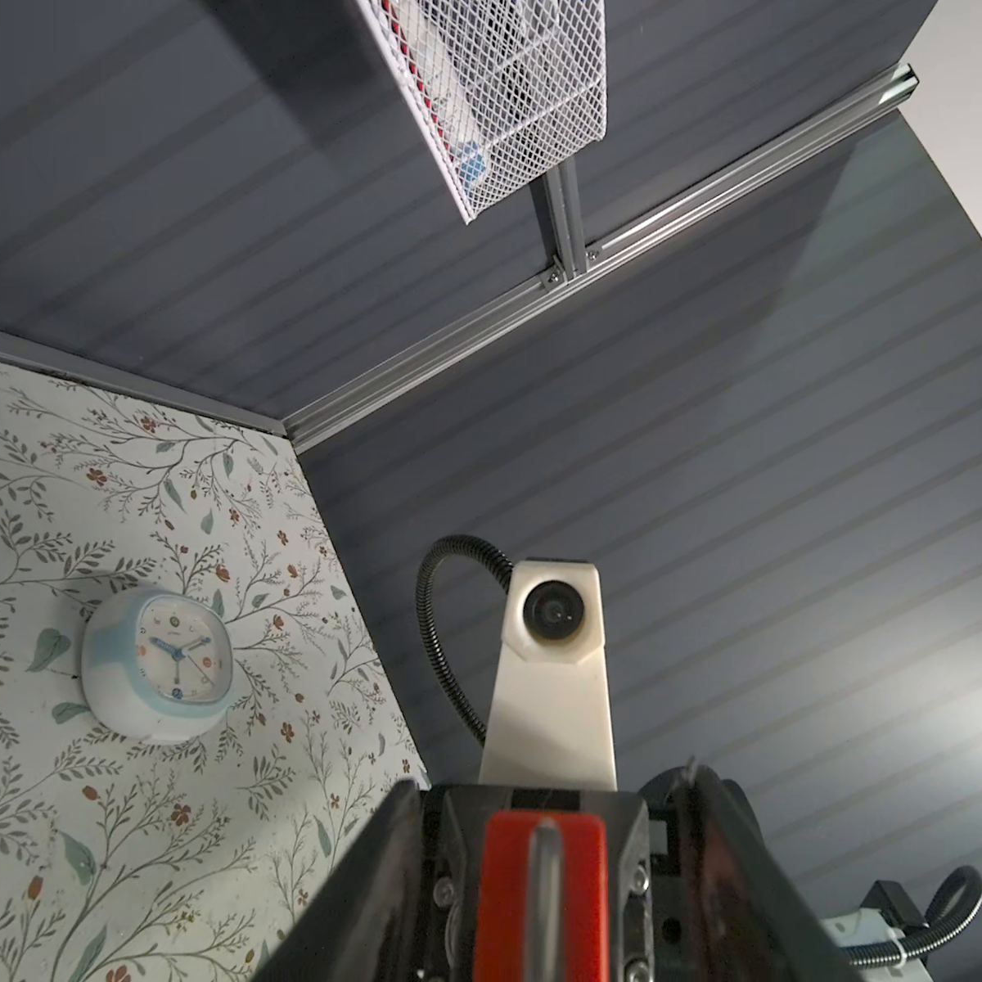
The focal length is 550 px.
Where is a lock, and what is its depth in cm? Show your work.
Pixel: (504, 893)
Edges: (480, 896), (607, 896)
Apparent size = 607 - 480 = 127 px
Real size ≈ 2.1 cm
Depth = focal length × real size / apparent size = 550 × 2.1 / 127 = 9.1 cm
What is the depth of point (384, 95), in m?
0.410
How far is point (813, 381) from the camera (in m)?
0.726
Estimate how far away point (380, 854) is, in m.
0.075
